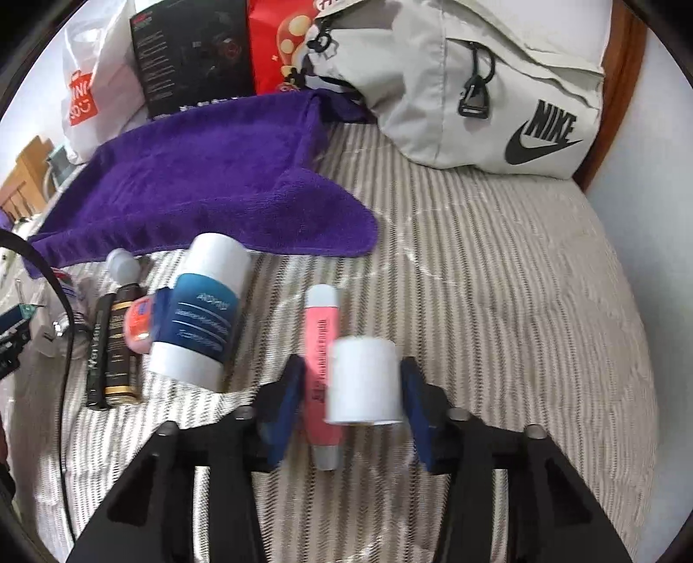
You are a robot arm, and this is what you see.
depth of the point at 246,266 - 13.5 centimetres.
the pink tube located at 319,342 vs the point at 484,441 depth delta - 5.7 centimetres.
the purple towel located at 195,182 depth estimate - 19.2 centimetres.
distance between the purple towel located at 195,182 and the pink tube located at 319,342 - 18.8 centimetres.
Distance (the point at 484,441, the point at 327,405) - 6.3 centimetres.
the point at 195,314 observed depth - 10.1 centimetres.
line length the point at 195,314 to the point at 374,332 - 8.7 centimetres.
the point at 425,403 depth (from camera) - 8.3 centimetres.
